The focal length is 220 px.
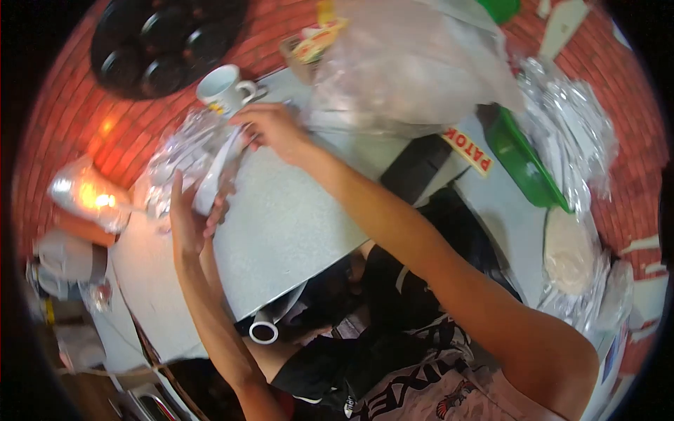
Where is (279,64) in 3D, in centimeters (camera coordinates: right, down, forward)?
(-15.6, -35.3, 39.2)

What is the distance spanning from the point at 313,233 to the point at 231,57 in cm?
40.6

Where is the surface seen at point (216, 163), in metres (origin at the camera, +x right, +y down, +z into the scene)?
(-0.207, -0.083, 0.292)

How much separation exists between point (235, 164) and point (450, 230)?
2.112 ft

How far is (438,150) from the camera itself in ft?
1.502

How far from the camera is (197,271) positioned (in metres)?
0.264

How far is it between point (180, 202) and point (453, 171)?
1.565 feet

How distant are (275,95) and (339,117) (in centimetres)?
23.1

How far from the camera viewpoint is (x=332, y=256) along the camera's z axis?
0.345 metres

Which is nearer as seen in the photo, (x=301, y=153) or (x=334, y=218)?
(x=301, y=153)

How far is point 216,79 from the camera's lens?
11.32 inches

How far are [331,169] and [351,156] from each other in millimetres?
92

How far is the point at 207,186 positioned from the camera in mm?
291

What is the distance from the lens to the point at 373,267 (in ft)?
1.681

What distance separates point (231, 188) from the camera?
351 millimetres

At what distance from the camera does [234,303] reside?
0.319 meters

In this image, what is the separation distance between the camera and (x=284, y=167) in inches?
14.46

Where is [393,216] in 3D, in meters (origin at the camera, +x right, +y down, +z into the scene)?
(0.066, 0.001, 0.299)

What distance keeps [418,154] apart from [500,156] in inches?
7.71
